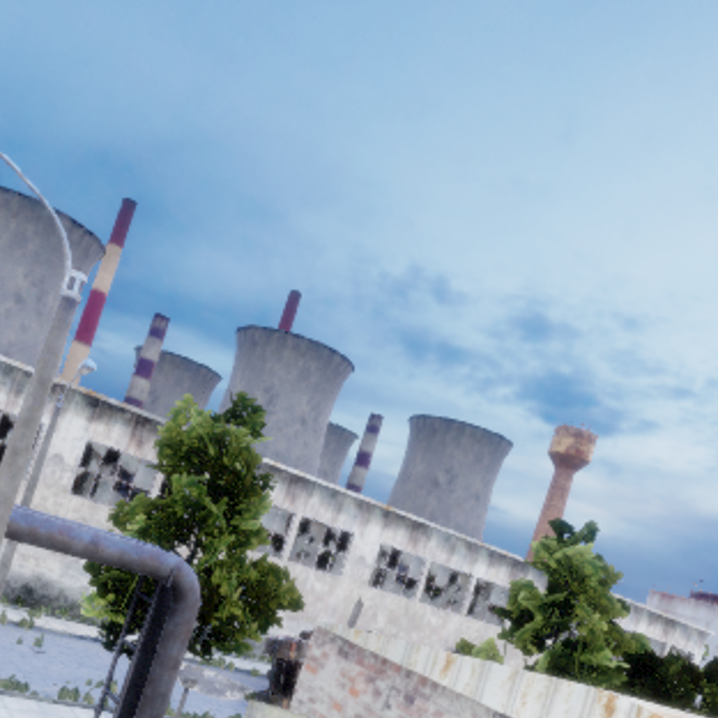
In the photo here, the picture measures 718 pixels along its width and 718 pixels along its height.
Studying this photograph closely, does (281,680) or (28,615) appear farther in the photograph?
(28,615)

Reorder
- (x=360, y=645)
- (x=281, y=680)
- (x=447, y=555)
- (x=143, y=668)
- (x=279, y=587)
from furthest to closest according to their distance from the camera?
(x=447, y=555) > (x=281, y=680) > (x=279, y=587) > (x=143, y=668) > (x=360, y=645)

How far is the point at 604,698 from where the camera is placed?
873 cm

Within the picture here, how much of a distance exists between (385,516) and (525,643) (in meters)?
18.1

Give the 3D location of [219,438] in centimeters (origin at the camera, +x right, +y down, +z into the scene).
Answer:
(-345, 208, 1774)

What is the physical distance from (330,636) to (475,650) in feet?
43.6

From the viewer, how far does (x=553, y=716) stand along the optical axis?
9.07 meters

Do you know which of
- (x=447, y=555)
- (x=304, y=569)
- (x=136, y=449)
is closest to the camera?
(x=136, y=449)

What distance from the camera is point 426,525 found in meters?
43.5

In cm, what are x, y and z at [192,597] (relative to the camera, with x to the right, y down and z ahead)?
(-335, 487, 1393)

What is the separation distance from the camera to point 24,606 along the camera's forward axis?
2934cm

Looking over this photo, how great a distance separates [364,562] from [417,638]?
256 inches

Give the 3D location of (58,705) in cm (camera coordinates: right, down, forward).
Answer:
(-833, 969, 1822)

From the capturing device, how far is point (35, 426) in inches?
374

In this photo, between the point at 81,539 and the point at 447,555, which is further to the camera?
the point at 447,555

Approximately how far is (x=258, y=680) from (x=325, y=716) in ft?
68.4

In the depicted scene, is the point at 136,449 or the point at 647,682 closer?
the point at 647,682

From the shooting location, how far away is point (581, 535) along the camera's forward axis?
25.0 metres

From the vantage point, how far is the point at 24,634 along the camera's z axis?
24797 mm

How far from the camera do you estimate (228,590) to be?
15.8m

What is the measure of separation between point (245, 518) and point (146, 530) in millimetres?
2378

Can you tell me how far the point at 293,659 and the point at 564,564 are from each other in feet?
33.6

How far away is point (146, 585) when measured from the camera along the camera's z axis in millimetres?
15307
